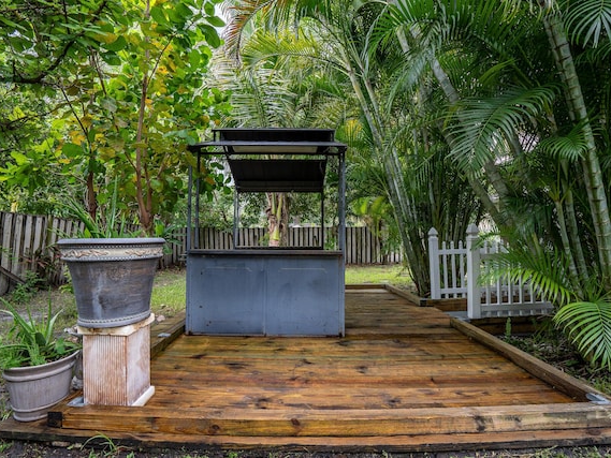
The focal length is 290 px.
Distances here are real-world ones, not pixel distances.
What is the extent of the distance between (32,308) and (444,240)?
19.1ft

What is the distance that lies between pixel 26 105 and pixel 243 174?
303 cm

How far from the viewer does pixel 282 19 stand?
3603 millimetres

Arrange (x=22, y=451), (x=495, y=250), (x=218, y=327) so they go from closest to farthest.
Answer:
1. (x=22, y=451)
2. (x=218, y=327)
3. (x=495, y=250)

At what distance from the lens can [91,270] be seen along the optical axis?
1.50 m

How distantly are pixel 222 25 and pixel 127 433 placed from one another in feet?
8.43

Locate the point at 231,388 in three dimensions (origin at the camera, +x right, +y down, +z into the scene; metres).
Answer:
(-0.49, 1.04, 1.87)

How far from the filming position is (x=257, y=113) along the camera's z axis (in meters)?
5.51

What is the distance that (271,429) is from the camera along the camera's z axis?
150 centimetres

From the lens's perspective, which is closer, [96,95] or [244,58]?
[96,95]

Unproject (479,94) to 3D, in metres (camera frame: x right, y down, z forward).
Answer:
(1.41, -1.10, 2.42)

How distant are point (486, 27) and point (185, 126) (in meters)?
2.52

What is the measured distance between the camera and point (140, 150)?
87.3 inches

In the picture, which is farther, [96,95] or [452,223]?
[452,223]

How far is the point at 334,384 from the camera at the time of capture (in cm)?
195

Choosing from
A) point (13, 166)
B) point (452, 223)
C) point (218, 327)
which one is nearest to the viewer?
point (13, 166)

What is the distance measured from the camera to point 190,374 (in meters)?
2.04

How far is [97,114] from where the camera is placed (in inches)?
91.9

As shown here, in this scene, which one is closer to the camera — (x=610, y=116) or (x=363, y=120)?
(x=610, y=116)

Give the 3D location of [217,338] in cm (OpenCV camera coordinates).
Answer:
(-86, 106, 277)

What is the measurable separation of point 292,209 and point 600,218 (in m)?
8.74

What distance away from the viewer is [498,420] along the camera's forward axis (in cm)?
156

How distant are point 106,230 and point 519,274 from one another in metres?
2.85
